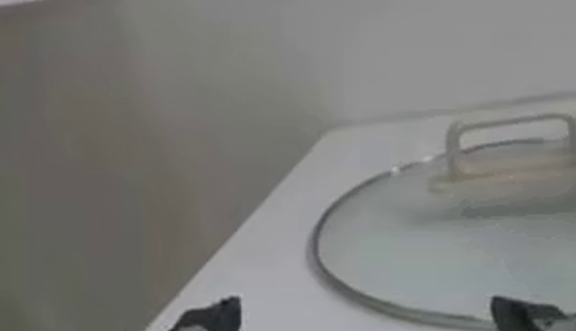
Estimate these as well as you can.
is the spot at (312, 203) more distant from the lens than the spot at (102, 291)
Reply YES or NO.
NO

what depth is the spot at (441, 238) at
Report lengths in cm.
40.7cm

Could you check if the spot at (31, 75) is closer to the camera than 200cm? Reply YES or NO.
YES

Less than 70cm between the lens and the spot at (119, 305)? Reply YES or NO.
NO

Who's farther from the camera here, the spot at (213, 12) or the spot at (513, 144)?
The spot at (213, 12)

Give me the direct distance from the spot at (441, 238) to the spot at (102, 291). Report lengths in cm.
68.1cm

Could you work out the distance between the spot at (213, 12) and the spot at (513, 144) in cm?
40.1cm

